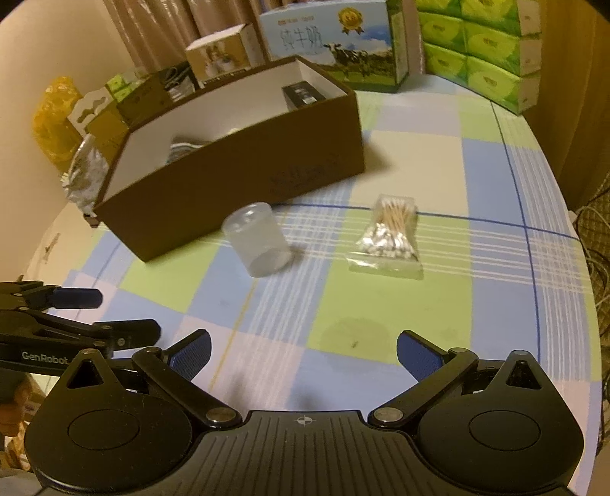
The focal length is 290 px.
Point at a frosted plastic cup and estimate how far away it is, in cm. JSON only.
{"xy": [259, 240], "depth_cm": 27.1}
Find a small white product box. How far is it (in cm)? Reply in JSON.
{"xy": [221, 53], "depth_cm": 46.9}
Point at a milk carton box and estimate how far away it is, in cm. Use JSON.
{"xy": [331, 41], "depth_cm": 42.8}
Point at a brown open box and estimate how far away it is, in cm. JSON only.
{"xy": [236, 168], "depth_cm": 30.2}
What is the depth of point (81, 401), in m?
0.05
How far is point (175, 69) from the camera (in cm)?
118.6
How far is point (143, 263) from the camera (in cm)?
36.8
